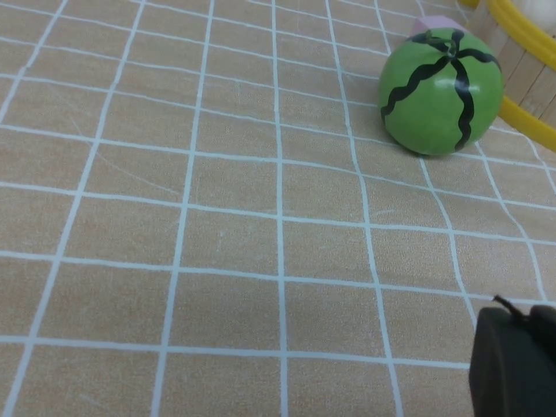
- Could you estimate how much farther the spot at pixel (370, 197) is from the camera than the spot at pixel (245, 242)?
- I'd say 39 millimetres.
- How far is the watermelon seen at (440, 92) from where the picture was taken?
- Depth: 286 millimetres.
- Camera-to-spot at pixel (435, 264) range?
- Roughly 272 millimetres from the viewpoint.
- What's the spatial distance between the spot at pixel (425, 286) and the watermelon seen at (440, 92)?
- My estimate is 109 millimetres.
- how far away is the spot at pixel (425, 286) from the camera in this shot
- Maybe 261 millimetres.
